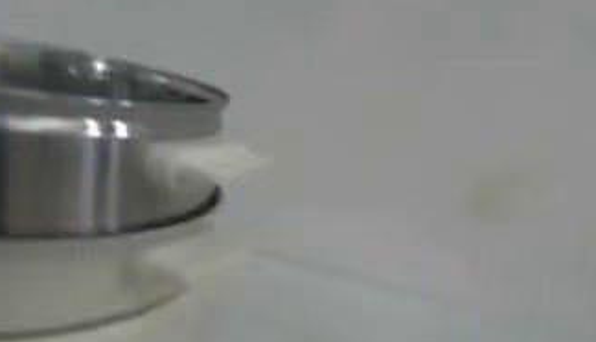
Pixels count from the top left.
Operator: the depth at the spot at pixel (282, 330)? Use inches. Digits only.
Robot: 23.6
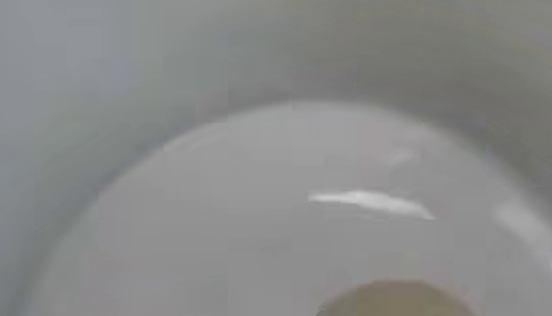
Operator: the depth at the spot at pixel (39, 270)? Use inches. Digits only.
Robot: 13.4
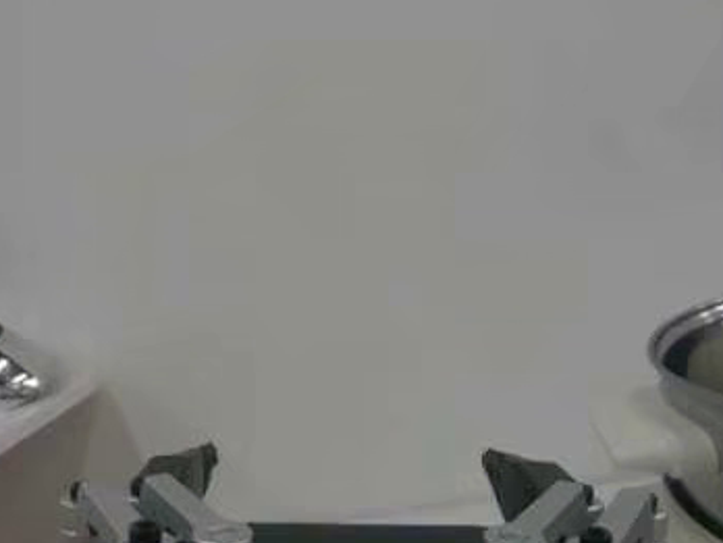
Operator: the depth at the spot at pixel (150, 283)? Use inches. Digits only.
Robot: 29.2
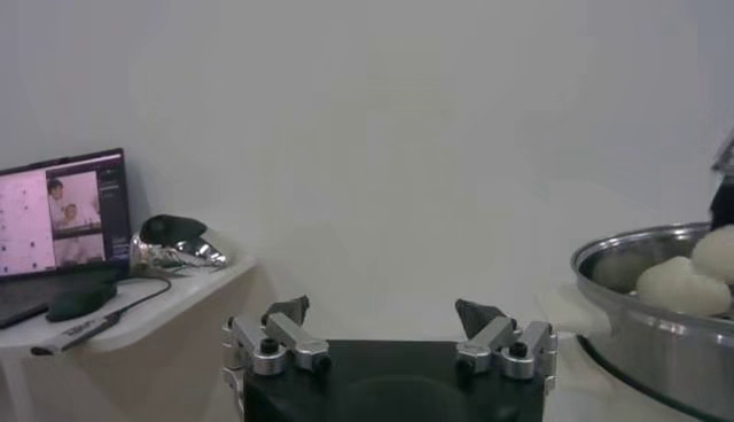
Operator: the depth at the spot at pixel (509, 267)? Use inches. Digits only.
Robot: 27.2
